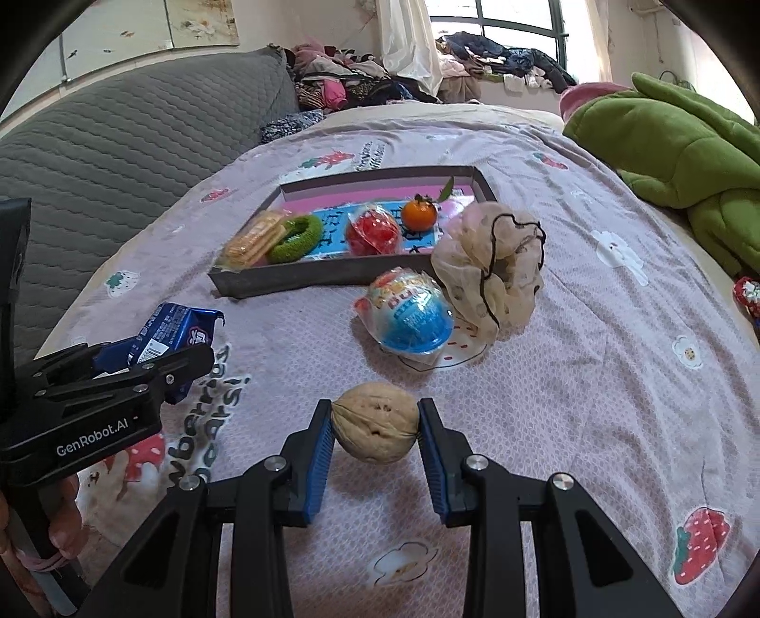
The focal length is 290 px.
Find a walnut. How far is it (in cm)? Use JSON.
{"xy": [375, 423], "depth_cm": 9.9}
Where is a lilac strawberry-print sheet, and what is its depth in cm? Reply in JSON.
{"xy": [593, 356], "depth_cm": 16.5}
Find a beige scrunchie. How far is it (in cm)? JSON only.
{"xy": [494, 266], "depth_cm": 18.2}
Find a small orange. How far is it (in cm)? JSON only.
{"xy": [419, 214], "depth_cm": 28.1}
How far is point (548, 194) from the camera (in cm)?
33.5
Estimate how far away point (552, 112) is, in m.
1.724
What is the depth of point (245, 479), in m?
0.065
